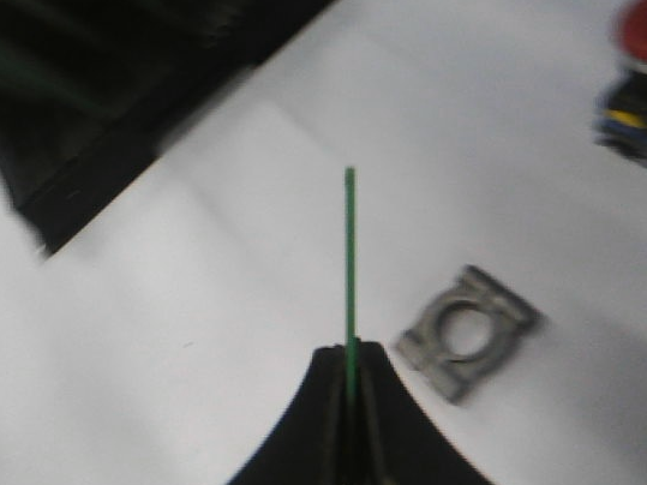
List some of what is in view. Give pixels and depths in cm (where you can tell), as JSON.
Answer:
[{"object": "black rack", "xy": [115, 63], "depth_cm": 41.2}, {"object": "board", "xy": [351, 256]}]

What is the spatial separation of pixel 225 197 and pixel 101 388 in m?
0.13

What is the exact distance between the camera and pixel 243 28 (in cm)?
38.6

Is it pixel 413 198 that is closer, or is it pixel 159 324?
pixel 413 198

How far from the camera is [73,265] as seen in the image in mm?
382

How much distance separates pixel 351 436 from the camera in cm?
10.0

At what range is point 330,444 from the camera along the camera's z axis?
0.261 feet

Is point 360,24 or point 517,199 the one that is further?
point 360,24

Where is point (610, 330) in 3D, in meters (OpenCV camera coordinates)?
(0.119, 0.037, 0.245)

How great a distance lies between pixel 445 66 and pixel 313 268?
142 mm

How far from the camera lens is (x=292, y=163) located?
35.3cm

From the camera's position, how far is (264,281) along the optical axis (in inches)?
12.65

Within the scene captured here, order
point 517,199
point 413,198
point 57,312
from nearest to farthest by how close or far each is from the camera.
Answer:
point 517,199 → point 413,198 → point 57,312

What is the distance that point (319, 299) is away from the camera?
304mm

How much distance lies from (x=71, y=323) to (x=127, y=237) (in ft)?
0.20

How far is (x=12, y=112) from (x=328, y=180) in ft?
0.83

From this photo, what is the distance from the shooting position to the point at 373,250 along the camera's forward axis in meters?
0.30

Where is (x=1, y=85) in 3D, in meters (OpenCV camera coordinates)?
(-0.221, -0.108, 0.413)
